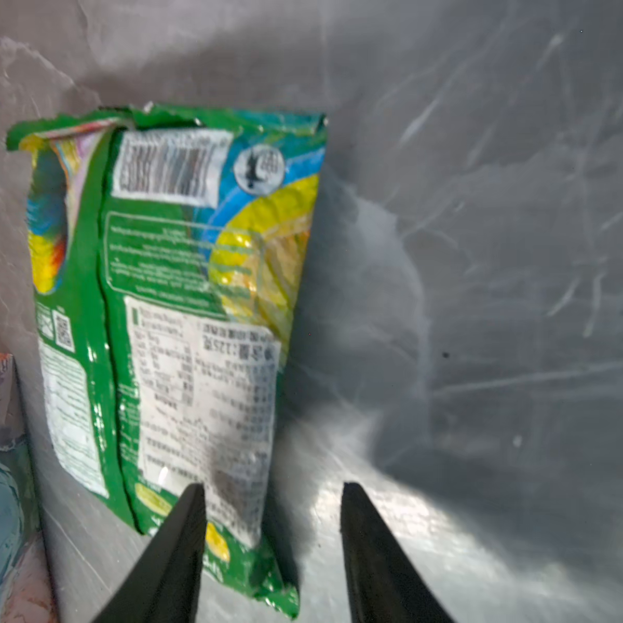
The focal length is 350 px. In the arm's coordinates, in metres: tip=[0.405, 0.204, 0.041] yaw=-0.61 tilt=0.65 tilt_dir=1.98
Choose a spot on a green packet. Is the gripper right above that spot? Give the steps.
Green packet: at (184, 301)
Going straight down, the gripper lands at: (309, 456)
Gap right in the picture ≈ -0.023 m
Gap up in the picture ≈ 0.050 m
Picture right, in the arm's axes = (cos(yaw), sin(yaw)) = (cos(-0.61), sin(-0.61)) = (0.820, -0.573)
Picture up, in the arm's axes = (-sin(yaw), cos(yaw)) = (0.573, 0.820)
Move = gap right × picture right + gap up × picture up = -0.023 × (0.820, -0.573) + 0.050 × (0.573, 0.820) = (0.010, 0.054) m
New position = tip + move = (0.405, 0.204) + (0.010, 0.054) = (0.415, 0.258) m
Distance to move = √(0.010² + 0.054²) = 0.055 m
Lined up (within 0.02 m)? 0.055 ≥ 0.02, so no
